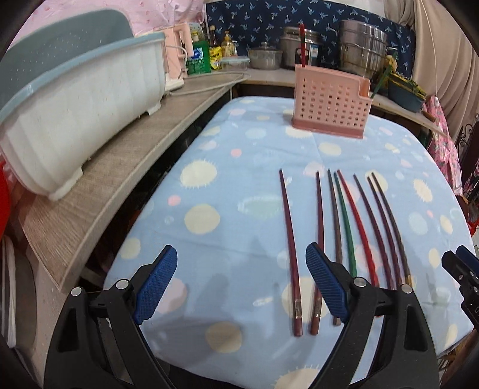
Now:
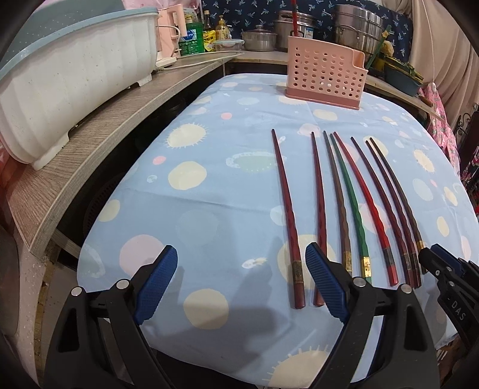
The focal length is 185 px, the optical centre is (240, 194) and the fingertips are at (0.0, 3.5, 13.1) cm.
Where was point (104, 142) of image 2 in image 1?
[122, 187]
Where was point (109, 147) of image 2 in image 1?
[127, 191]
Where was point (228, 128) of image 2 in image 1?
[238, 167]
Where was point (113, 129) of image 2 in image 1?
[129, 171]
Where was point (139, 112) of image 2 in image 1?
[152, 153]
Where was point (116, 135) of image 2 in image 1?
[133, 179]
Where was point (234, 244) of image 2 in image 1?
[246, 285]
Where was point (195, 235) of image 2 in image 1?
[211, 276]
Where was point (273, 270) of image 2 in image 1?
[278, 308]
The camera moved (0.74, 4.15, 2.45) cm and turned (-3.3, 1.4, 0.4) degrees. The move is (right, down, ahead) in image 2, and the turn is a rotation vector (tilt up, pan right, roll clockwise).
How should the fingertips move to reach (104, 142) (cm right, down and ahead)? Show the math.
Match in image 1: (122, 187)
Lens distortion: too large to triangulate
Estimated depth ≈ 16.6 cm
Right of the camera ≈ -15.8 cm
Down from the camera ≈ -6.0 cm
Offset = (right, down, depth) - fingertips = (-15.8, -6.0, 16.6) - (0.0, 3.5, 13.1) = (-15.8, -9.5, 3.5) cm
Between the fingers? no
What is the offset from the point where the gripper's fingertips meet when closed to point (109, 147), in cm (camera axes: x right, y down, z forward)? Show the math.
Match in image 1: (127, 191)
Lens distortion: too large to triangulate
Estimated depth ≈ 17.6 cm
Right of the camera ≈ -15.7 cm
Down from the camera ≈ -5.7 cm
Offset = (right, down, depth) - fingertips = (-15.7, -5.7, 17.6) - (0.0, 3.5, 13.1) = (-15.7, -9.2, 4.5) cm
Between the fingers? no
